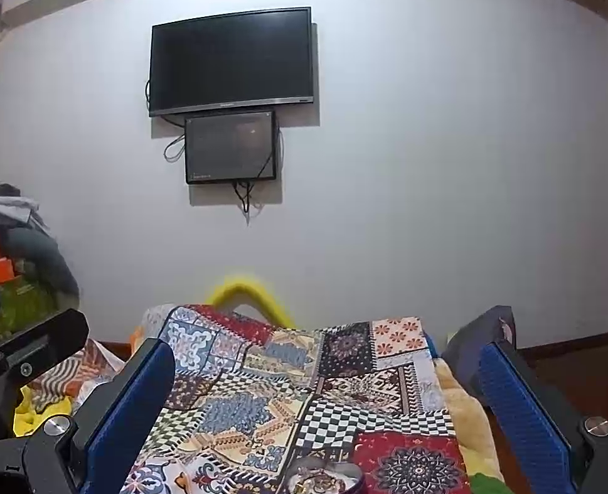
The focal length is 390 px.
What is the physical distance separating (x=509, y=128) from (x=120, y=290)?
6.588 ft

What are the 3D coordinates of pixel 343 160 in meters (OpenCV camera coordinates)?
(0.166, -0.366, 1.610)

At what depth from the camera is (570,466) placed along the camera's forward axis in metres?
0.061

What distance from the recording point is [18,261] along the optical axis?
4.762 ft

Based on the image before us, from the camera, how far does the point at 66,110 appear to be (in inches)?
63.56

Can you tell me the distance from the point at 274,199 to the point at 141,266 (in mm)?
714

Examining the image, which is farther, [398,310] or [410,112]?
[398,310]

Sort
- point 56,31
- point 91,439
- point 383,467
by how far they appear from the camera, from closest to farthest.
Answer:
point 91,439 → point 383,467 → point 56,31

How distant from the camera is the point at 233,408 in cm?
61.6

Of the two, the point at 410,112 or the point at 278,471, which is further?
the point at 410,112

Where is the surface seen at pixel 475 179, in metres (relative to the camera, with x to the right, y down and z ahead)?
(0.762, -0.301, 1.594)

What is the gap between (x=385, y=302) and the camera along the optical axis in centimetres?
170.8

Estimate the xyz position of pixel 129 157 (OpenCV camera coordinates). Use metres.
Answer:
(-0.816, -0.412, 1.646)

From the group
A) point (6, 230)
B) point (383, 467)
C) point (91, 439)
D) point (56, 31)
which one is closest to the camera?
point (91, 439)

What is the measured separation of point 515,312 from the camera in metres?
1.696

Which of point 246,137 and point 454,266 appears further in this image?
point 454,266

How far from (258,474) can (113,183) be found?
5.205 feet

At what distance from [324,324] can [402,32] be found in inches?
53.76

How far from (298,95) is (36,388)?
1.452 metres

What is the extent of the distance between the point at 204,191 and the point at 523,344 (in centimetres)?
174.1

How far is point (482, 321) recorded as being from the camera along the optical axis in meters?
1.548

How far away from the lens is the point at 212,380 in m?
0.804

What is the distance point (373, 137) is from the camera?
1587mm
